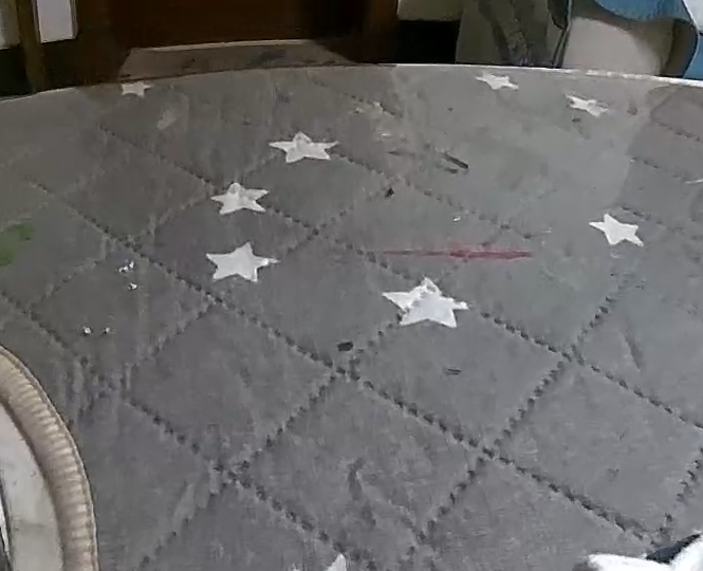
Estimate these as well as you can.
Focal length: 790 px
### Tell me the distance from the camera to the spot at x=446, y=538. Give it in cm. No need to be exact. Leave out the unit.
20

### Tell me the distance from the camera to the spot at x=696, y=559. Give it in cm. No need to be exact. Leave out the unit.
15

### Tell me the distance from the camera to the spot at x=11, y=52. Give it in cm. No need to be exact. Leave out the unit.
202

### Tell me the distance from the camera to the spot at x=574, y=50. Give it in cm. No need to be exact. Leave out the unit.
123

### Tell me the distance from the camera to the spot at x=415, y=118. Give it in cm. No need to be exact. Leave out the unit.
39

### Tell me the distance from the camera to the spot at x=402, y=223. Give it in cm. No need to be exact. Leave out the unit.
32

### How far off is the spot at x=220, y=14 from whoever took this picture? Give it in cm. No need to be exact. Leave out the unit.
221

